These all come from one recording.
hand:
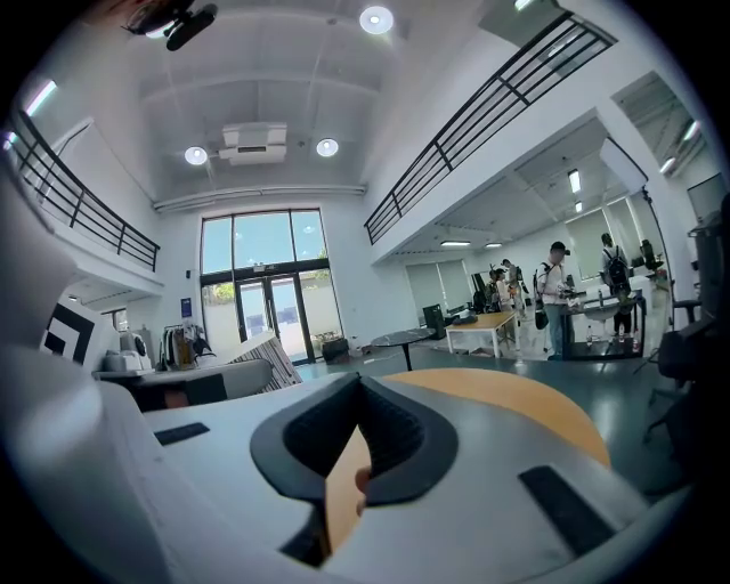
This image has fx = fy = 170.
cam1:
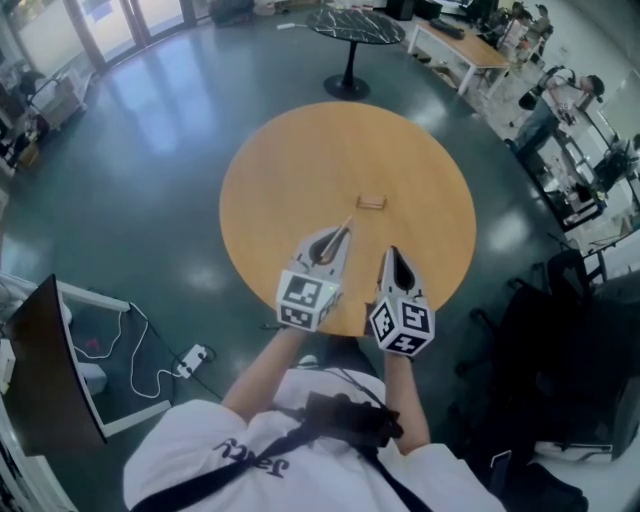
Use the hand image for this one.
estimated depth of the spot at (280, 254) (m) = 4.22
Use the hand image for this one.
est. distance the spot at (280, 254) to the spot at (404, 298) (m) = 3.68
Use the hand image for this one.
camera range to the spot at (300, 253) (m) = 4.42
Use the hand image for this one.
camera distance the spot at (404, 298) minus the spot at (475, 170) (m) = 3.31
